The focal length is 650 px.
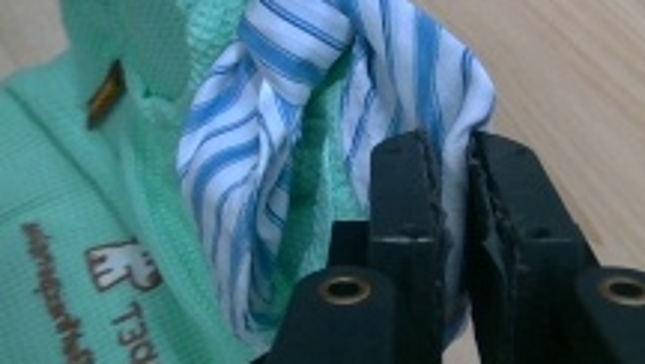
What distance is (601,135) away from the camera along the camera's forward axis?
276 mm

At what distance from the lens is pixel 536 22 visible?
30.1 cm

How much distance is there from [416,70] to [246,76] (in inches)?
1.31

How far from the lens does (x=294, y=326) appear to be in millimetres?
65

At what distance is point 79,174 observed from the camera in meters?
0.235

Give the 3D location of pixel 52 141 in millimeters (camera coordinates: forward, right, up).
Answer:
(240, -95, 15)

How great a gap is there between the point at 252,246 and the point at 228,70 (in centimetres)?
3.1

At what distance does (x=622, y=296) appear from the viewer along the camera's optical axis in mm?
68

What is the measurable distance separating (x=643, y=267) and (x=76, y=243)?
21.1 cm

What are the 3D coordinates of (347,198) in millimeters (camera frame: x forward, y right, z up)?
(100, 4, -2)

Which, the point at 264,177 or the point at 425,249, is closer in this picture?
the point at 425,249

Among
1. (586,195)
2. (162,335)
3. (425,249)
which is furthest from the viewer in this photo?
(586,195)

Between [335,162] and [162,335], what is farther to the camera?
[162,335]

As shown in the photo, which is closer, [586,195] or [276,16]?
[276,16]

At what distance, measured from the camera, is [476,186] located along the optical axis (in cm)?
8.5

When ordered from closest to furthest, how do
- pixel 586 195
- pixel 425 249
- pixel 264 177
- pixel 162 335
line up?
1. pixel 425 249
2. pixel 264 177
3. pixel 162 335
4. pixel 586 195

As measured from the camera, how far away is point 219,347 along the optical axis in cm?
20.9

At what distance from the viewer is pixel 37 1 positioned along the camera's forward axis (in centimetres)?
27.4

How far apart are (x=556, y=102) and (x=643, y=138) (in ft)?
0.139

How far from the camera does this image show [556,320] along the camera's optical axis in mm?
73

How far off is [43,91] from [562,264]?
224mm

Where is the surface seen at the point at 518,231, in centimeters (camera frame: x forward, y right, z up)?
(7.2, 2.2, -0.6)

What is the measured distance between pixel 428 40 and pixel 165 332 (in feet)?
0.509
